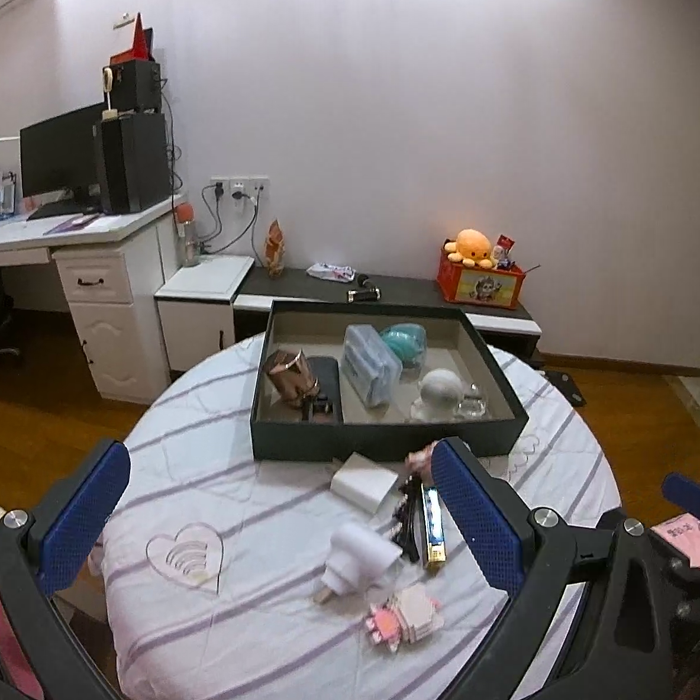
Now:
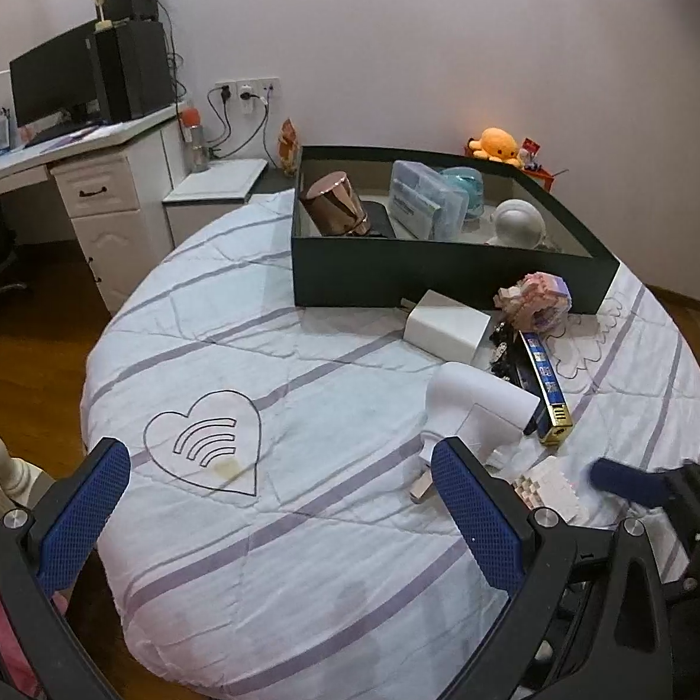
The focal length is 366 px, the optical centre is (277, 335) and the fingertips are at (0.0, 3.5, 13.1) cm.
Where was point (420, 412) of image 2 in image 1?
[328, 549]
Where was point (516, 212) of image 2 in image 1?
[437, 384]
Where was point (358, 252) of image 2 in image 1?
[300, 430]
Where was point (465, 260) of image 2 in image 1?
[382, 434]
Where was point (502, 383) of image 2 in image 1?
[379, 538]
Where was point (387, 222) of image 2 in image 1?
[335, 380]
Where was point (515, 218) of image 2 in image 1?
[436, 389]
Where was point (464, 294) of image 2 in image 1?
[383, 453]
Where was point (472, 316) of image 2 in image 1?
[382, 476]
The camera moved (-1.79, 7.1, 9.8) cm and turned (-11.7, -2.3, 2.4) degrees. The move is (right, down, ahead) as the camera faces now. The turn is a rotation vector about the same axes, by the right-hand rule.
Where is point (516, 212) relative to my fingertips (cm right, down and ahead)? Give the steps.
Same point in image 1: (437, 384)
Lens distortion: too large to triangulate
Estimated depth: about 23.5 cm
Right of the camera: about 19.2 cm
Down from the camera: about -9.9 cm
Offset = (right, down, depth) - fingertips = (19.2, -9.9, 23.5) - (0.0, 3.5, 13.1) = (19.2, -13.4, 10.4) cm
Between the fingers? no
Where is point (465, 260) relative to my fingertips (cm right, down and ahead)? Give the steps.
Same point in image 1: (382, 434)
Lens distortion: too large to triangulate
Estimated depth: about 22.0 cm
Right of the camera: about 12.8 cm
Down from the camera: about -5.1 cm
Offset = (right, down, depth) - fingertips = (12.8, -5.1, 22.0) - (0.0, 3.5, 13.1) = (12.8, -8.6, 8.9) cm
Between the fingers? no
